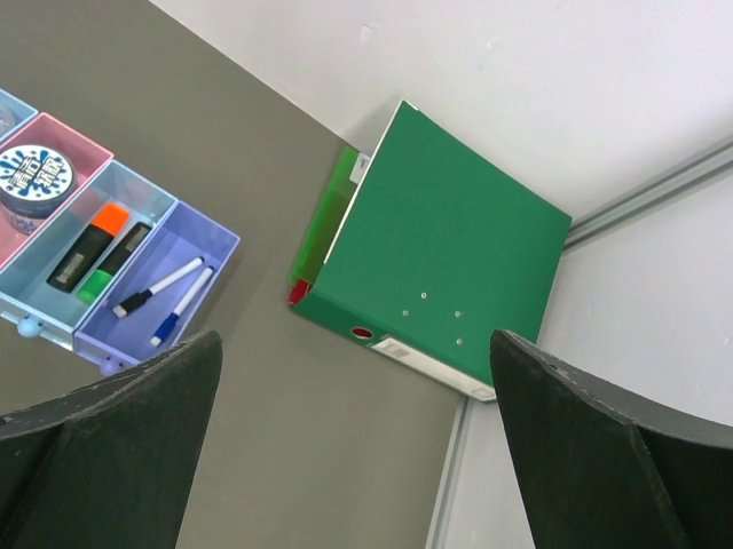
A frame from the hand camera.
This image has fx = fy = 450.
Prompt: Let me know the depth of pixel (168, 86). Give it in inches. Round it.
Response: 23

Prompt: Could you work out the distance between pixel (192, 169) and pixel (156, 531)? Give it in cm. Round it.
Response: 53

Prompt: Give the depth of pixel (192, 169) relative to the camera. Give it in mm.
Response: 566

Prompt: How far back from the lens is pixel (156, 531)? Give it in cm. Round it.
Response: 10

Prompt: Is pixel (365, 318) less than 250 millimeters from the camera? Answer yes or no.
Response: no

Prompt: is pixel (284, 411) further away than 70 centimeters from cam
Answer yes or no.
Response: no

